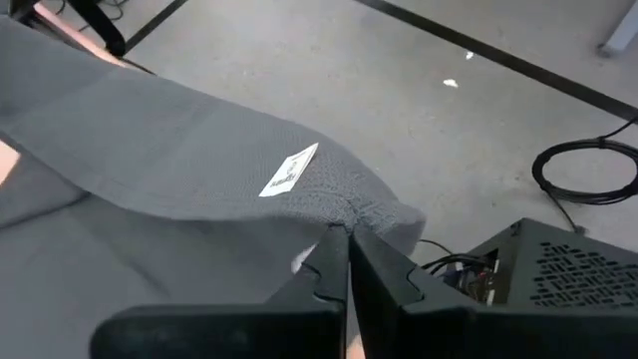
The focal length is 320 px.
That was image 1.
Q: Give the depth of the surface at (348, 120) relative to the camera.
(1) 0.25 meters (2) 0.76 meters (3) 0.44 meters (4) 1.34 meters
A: 4
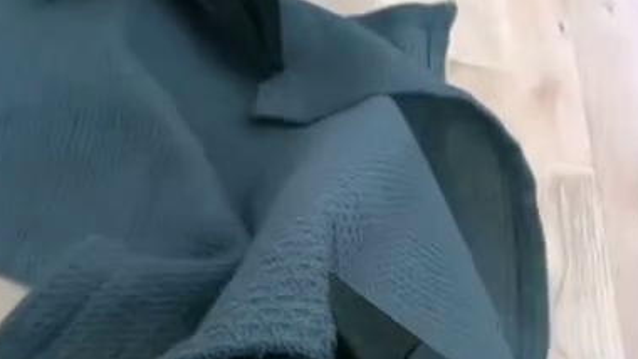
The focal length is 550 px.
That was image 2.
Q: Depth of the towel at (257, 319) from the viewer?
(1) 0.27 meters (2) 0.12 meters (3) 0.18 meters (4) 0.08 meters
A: 4
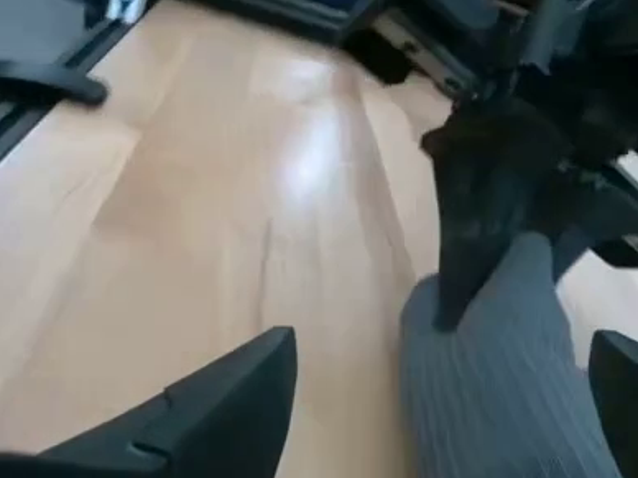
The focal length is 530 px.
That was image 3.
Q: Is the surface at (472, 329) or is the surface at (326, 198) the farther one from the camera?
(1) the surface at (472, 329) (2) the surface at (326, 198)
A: 2
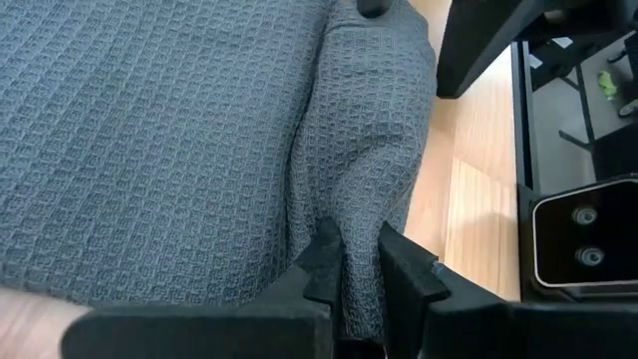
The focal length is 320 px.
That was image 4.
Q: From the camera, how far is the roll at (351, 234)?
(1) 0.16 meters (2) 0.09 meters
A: 2
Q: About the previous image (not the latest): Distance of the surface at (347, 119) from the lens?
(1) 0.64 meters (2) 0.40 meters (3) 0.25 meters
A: 2
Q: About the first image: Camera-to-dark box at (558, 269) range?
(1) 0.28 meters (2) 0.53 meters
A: 2
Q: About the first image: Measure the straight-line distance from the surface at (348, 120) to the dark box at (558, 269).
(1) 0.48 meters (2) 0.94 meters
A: 2
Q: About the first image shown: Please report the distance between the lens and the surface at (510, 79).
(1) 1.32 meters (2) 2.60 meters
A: 1
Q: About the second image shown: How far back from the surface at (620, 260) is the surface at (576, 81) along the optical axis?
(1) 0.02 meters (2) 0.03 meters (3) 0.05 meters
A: 3
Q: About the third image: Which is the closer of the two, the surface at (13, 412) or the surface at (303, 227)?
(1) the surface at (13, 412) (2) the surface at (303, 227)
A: 1
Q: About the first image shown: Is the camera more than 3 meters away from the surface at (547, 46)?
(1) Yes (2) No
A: 2
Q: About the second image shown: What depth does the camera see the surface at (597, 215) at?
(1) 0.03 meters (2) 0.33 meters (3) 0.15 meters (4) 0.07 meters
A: 2
